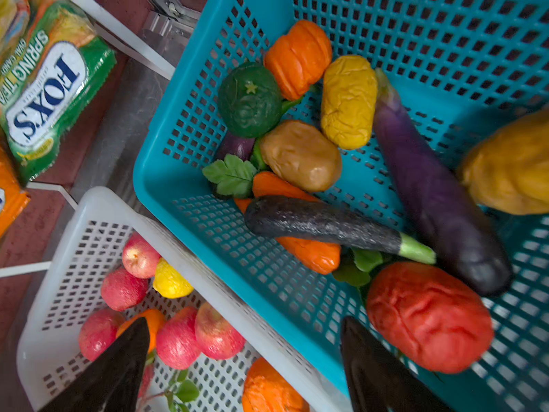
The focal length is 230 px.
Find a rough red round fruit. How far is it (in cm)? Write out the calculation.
Pixel: (431, 316)
Edge pixels: (401, 351), (457, 279)
Size in the image = √((457 − 401)² + (351 − 279)²) = 91 px
Physical size ≈ 6.2 cm
Distance = focal length × physical size / size in the image = 230 × 6.2 / 91 = 15.7 cm
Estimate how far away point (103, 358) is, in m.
0.07
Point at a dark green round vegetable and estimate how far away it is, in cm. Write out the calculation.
Pixel: (248, 92)
Edge pixels: (221, 116), (277, 85)
Size in the image = √((277 − 221)² + (116 − 85)²) = 64 px
Physical size ≈ 6.0 cm
Distance = focal length × physical size / size in the image = 230 × 6.0 / 64 = 21.6 cm
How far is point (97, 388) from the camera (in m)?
0.07
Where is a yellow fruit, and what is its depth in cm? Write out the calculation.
Pixel: (173, 286)
Edge pixels: (155, 271), (183, 296)
Size in the image = √((183 − 155)² + (296 − 271)²) = 38 px
Physical size ≈ 4.3 cm
Distance = focal length × physical size / size in the image = 230 × 4.3 / 38 = 26.0 cm
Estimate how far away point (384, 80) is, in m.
0.22
